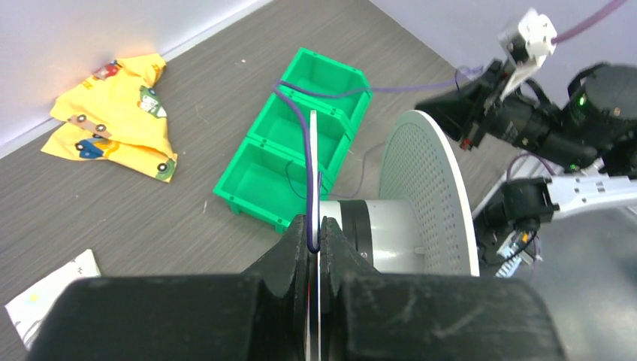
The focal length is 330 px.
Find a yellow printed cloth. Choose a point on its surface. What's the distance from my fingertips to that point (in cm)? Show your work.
Where the fingertips would meet: pixel (312, 221), depth ≈ 14.9 cm
Yellow printed cloth: pixel (113, 129), depth ≈ 63.5 cm
Forward = object depth - fingertip depth = 63.5 - 14.9 = 48.6 cm
Right of the fingertips ≈ -40.1 cm
Down from the fingertips ≈ -12.2 cm
Total distance = √(forward² + right² + down²) = √(48.6² + (-40.1)² + (-12.2)²) = 64.2 cm
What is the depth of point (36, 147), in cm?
61.7
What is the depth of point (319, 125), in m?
0.668
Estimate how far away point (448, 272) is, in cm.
15.0
